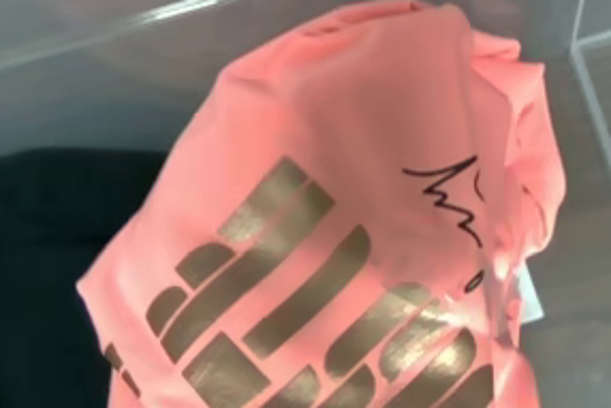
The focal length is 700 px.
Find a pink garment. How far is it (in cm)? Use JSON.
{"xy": [300, 285], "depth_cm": 18.3}
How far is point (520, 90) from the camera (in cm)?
21.2
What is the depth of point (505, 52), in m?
0.209
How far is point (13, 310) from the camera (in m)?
0.208
